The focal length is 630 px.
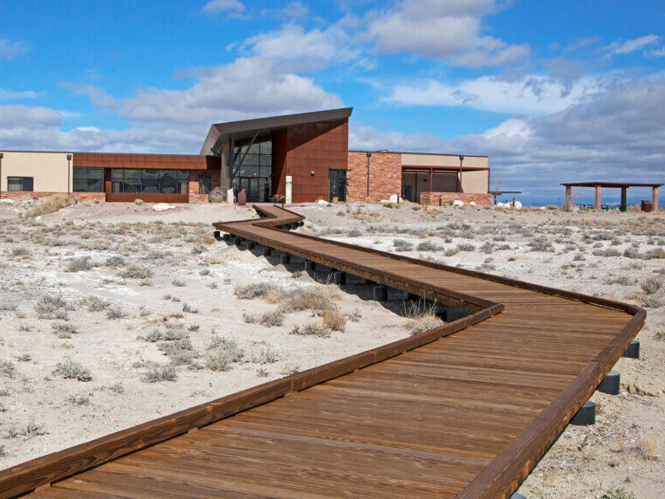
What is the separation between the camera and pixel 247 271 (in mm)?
17433

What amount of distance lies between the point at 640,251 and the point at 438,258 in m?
6.42

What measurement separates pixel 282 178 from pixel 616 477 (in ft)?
128

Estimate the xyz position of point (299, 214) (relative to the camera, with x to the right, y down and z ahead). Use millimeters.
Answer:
(-1762, -1845, 32859)

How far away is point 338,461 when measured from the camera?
3.86m

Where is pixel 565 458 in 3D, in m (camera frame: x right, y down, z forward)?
(2.13, 1.91, 5.84)

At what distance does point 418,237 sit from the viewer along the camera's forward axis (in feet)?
84.5

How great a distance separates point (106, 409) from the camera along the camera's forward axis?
6.76 meters

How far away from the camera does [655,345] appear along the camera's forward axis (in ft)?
32.4

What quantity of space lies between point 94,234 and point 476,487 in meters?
24.5

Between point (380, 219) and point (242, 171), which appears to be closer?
point (380, 219)

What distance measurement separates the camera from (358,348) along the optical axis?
31.7 feet

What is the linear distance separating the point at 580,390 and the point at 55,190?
166 ft

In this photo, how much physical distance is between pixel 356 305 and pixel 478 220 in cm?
2538

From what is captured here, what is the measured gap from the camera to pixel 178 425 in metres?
4.12

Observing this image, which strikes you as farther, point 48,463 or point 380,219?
point 380,219

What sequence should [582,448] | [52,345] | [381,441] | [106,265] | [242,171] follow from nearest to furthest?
[381,441] < [582,448] < [52,345] < [106,265] < [242,171]

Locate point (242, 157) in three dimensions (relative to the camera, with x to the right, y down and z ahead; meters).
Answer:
(-6.60, -6.72, 45.35)

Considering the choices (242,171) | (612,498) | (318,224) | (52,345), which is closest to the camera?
(612,498)

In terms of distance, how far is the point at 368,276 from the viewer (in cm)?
1271

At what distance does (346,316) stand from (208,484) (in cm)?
837

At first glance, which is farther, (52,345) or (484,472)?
(52,345)

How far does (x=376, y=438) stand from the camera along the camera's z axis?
4.25 meters
